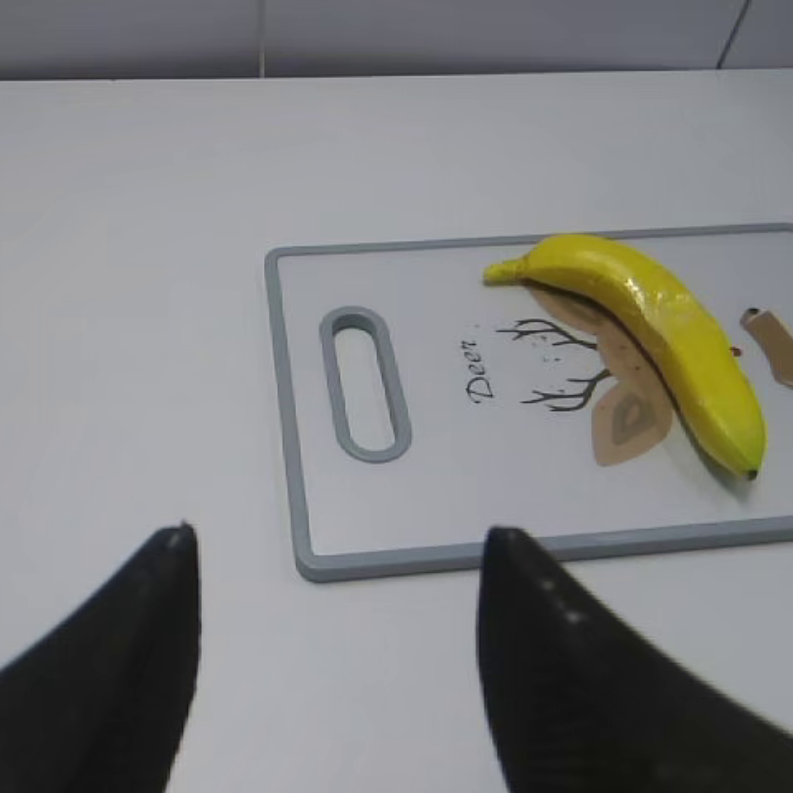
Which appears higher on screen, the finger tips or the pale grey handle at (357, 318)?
The pale grey handle at (357, 318)

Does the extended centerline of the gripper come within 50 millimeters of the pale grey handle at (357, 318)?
No

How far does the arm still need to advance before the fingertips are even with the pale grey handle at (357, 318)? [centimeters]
Approximately 36.6 centimeters

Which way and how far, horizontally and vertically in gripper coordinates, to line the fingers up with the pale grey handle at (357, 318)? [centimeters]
Right 1.7 centimeters, then down 6.6 centimeters

